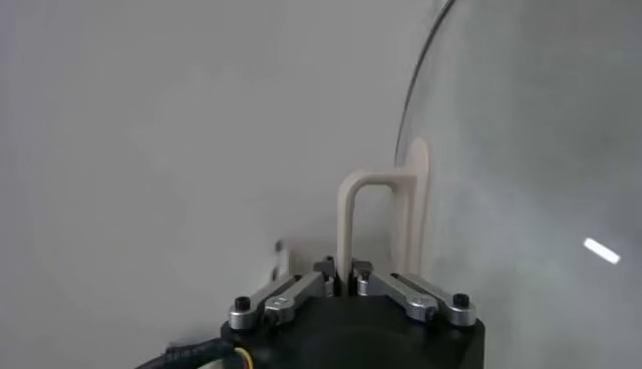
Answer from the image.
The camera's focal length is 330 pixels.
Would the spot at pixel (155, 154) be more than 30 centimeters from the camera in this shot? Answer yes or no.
Yes

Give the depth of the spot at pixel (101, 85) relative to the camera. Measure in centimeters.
Around 50.7 centimeters

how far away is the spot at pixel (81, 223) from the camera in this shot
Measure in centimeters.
Around 61.8 centimeters

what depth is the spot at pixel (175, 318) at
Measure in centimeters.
Around 73.9 centimeters

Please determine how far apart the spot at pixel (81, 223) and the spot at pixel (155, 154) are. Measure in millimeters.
Around 218 millimeters

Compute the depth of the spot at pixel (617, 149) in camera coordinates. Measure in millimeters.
Around 197 millimeters

